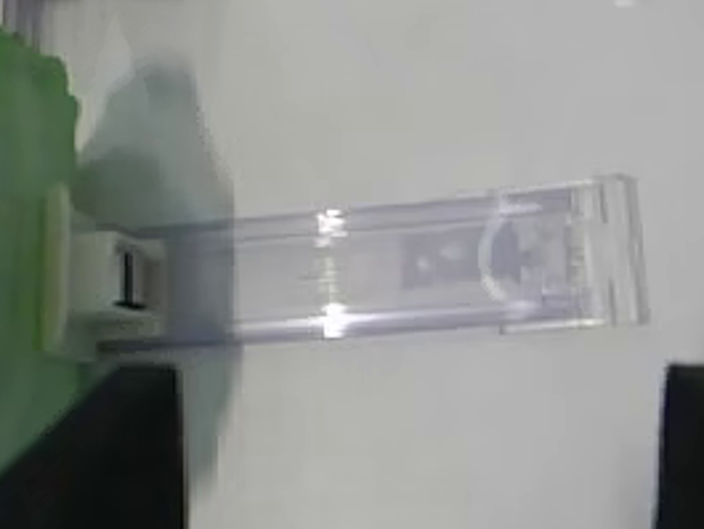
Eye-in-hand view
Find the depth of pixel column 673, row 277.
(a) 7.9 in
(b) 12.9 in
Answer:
b
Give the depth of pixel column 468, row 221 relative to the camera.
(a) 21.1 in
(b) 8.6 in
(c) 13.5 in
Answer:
c
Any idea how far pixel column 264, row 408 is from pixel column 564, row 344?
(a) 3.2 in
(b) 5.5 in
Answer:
a
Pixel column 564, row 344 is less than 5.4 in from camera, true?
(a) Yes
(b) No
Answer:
b
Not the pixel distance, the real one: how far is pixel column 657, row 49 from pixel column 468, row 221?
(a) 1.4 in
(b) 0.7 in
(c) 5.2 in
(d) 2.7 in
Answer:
d
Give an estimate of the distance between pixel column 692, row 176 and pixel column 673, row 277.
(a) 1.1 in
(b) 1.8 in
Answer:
a
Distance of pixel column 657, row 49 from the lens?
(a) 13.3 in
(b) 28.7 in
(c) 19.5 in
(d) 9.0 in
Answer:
a
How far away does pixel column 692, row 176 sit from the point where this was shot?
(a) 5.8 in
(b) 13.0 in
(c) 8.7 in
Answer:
b
